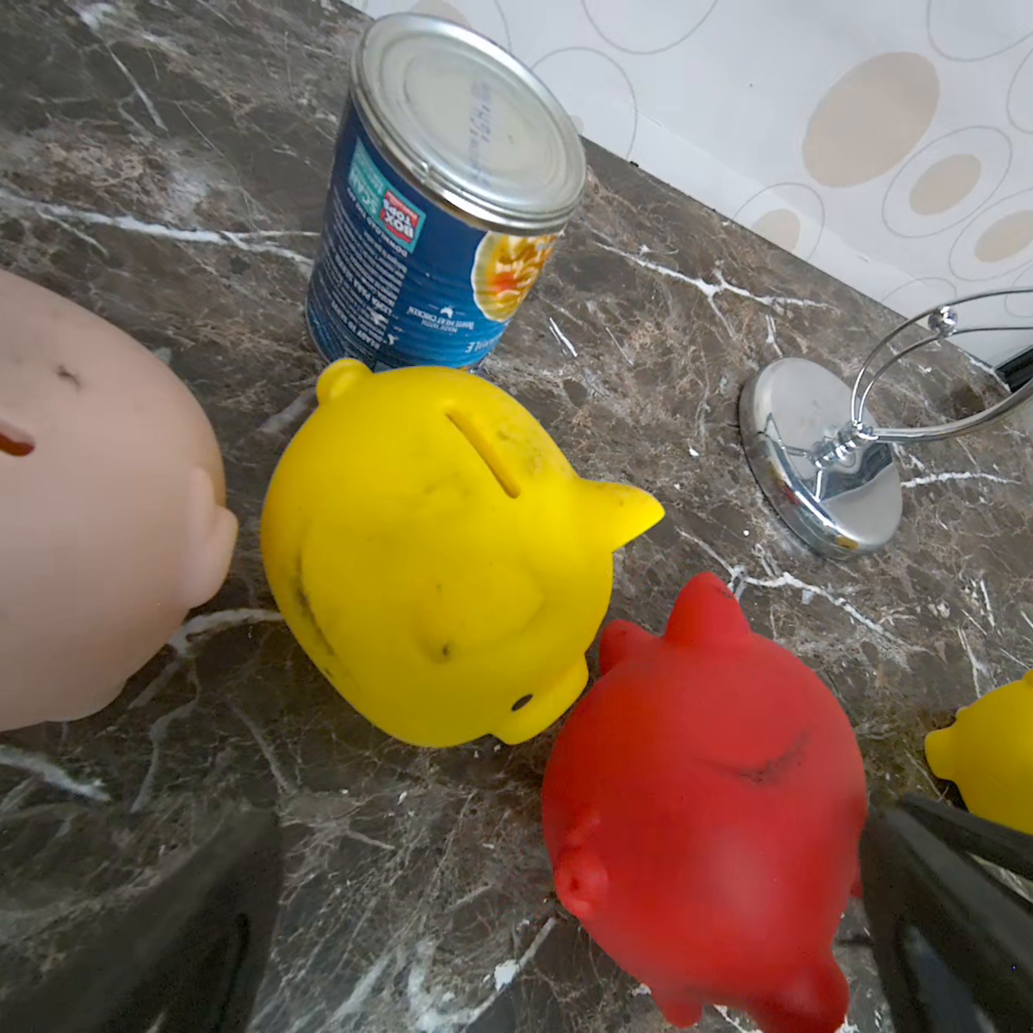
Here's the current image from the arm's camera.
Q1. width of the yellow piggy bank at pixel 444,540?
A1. 0.097m

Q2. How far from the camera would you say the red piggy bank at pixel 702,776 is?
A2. 0.167m

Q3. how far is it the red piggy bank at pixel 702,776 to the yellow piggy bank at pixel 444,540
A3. 0.098m

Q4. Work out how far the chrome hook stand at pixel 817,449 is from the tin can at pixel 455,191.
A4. 0.301m

